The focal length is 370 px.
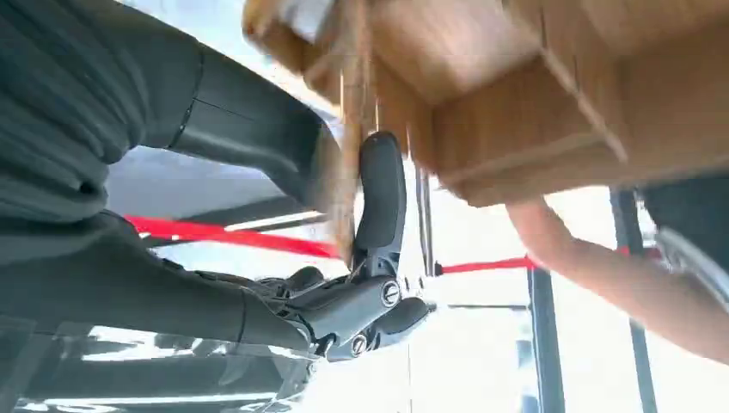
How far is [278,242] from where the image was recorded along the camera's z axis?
103.7 cm
